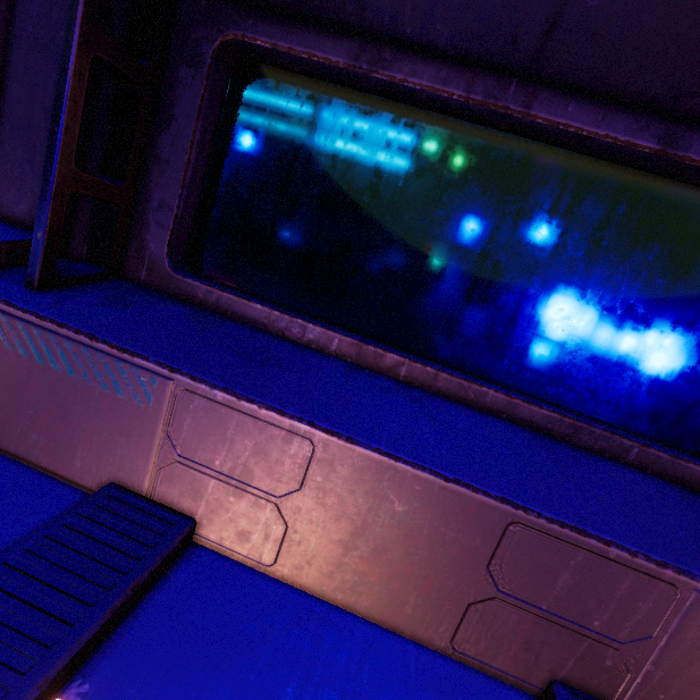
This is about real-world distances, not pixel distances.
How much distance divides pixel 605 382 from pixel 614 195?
88 cm

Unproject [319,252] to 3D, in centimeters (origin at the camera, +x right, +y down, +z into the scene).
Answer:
(-16, -52, 193)

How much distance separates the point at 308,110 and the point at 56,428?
1874 mm

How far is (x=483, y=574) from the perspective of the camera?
1300mm

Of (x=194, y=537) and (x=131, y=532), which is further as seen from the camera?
(x=194, y=537)

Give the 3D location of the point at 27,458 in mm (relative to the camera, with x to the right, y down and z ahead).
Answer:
(-1392, 470, 1558)

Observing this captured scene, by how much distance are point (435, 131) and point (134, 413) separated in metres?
1.85

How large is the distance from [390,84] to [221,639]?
2.25 metres

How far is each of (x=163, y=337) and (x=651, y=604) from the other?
2042 millimetres

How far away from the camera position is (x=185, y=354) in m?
1.49

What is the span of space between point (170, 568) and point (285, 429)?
2.17 ft

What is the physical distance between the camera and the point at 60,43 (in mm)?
1684

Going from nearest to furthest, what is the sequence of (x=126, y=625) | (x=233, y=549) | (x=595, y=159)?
(x=126, y=625) < (x=233, y=549) < (x=595, y=159)

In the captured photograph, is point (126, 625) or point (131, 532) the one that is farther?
point (131, 532)

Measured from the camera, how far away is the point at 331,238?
1.91 metres

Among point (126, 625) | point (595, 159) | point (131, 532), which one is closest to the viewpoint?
point (126, 625)

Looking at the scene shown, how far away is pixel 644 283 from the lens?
171 centimetres

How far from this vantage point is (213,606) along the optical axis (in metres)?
1.25

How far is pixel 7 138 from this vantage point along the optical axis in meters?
1.80

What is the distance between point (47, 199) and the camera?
1.51 meters

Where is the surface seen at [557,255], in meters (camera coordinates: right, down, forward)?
(1.00, -0.45, 1.75)

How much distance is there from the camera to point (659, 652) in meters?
1.24

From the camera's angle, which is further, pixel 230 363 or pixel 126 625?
pixel 230 363
